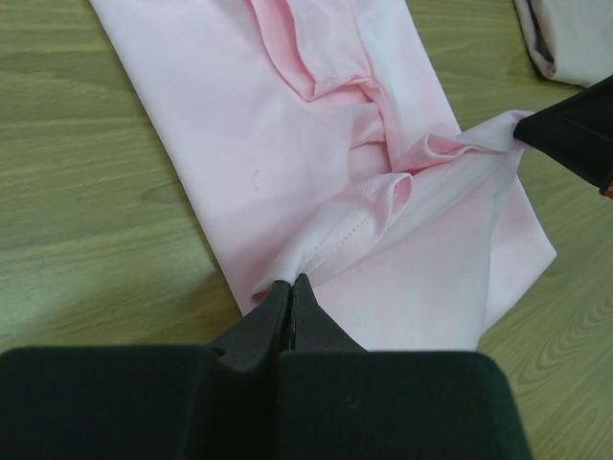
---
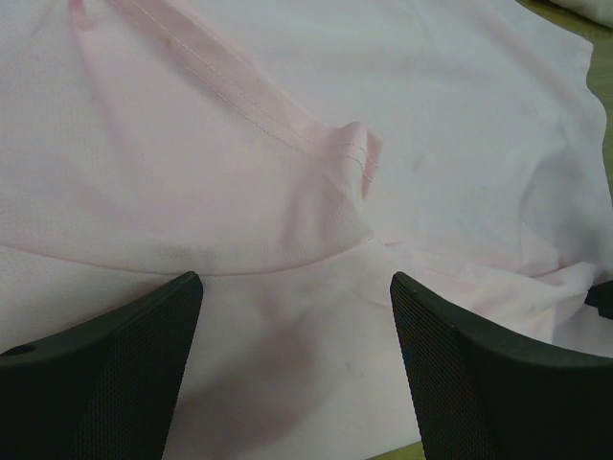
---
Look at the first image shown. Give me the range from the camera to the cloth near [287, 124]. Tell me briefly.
It's roughly 23.0 cm from the lens.
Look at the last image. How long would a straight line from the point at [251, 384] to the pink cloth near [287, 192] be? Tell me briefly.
I get 8.7 cm.
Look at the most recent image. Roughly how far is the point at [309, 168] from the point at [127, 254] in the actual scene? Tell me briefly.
They're about 9.2 cm apart.
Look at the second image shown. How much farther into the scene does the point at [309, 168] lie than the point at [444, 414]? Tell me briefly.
Looks like 9.3 cm.
